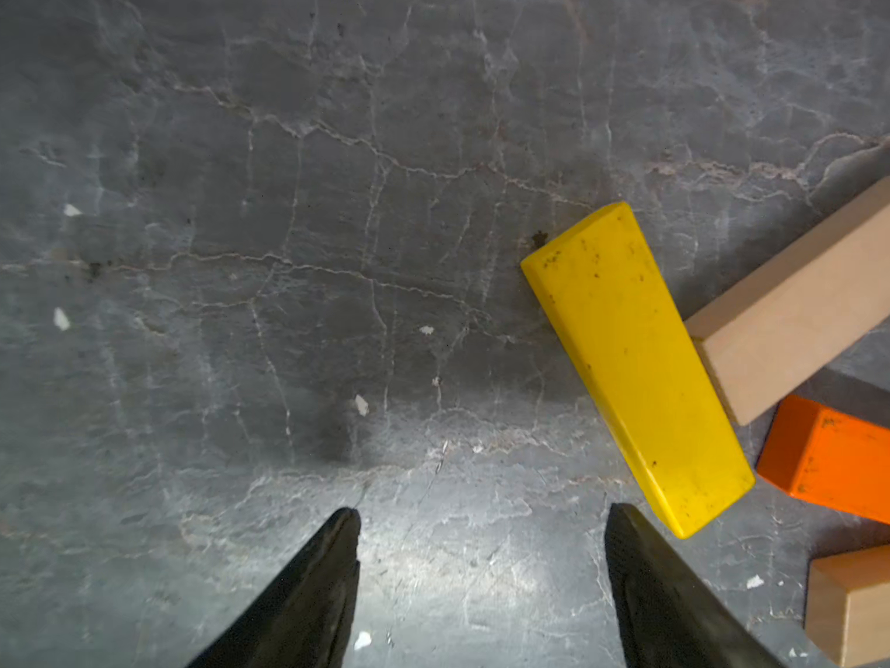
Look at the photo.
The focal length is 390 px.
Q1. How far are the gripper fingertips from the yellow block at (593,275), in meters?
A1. 0.066 m.

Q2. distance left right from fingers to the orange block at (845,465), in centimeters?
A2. Right 11.6 cm.

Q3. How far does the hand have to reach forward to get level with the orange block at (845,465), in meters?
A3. 0.029 m.

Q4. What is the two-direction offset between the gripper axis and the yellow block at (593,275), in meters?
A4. Right 0.028 m, up 0.051 m.

